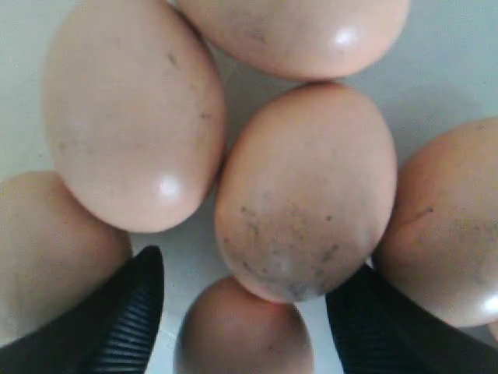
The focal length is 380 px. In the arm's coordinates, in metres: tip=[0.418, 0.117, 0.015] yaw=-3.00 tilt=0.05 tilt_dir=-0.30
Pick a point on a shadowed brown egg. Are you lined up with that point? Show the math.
Shadowed brown egg: at (59, 252)
Going straight down, the gripper lands at: (245, 273)
Gap right in the picture: about -0.042 m
Gap up in the picture: about 0.022 m
Picture right, in the arm's axes = (cos(yaw), sin(yaw)) = (cos(-3.00), sin(-3.00)) = (-0.990, -0.141)
Picture up, in the arm's axes = (-sin(yaw), cos(yaw)) = (0.141, -0.990)
Move = gap right * picture right + gap up * picture up = -0.042 * (-0.990, -0.141) + 0.022 * (0.141, -0.990) = (0.045, -0.016) m
Target = tip + move = (0.418, 0.117) + (0.045, -0.016) = (0.463, 0.101) m
Distance to move = sqrt(0.045^2 + (-0.016)^2) = 0.048 m
Lined up (within 0.02 m)? 0.048 >= 0.02, so no
